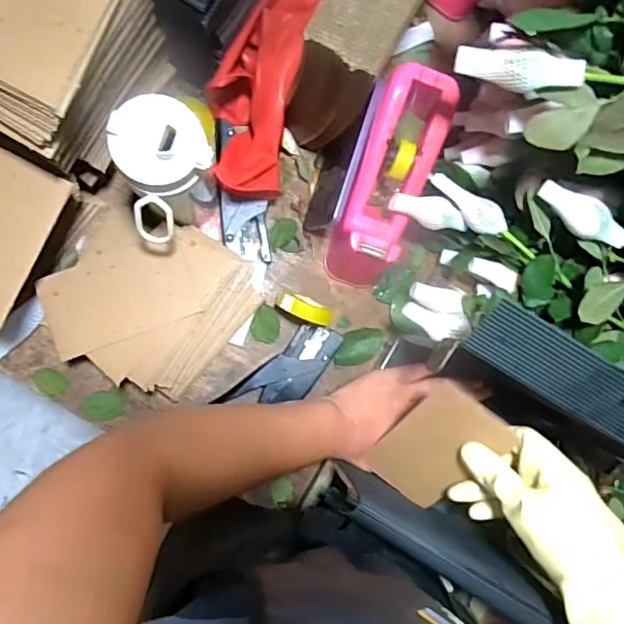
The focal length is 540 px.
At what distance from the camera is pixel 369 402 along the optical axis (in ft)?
1.731

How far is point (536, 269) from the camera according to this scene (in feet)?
1.622

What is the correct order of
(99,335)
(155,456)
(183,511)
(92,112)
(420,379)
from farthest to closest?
(420,379), (99,335), (92,112), (183,511), (155,456)

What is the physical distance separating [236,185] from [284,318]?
15.4 centimetres

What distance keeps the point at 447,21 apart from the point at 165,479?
1.790 feet

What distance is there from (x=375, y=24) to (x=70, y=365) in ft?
1.399

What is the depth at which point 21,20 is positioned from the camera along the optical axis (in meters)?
0.338

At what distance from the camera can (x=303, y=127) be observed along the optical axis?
0.565 metres

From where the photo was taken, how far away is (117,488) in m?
0.296

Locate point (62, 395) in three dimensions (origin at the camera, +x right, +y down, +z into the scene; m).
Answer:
(-0.256, 0.086, 0.548)

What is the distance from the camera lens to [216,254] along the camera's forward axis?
0.514 m

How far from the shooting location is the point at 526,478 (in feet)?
1.461

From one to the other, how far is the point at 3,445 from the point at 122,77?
3.493 ft

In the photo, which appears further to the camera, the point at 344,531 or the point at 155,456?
the point at 344,531

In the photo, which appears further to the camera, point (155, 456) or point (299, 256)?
point (299, 256)

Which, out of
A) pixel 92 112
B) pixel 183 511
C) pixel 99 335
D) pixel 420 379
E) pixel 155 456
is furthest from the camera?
pixel 420 379

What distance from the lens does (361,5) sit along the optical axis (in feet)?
1.250

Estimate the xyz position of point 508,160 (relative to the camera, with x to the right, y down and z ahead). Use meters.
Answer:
(0.192, -0.148, 0.528)

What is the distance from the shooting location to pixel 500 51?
0.388 metres

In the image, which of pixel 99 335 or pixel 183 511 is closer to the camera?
pixel 183 511

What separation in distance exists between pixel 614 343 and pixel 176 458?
41.0 cm

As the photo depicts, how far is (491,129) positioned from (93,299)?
1.349 ft

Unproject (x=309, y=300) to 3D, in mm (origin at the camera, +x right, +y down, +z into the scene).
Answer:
(-3, -12, 544)
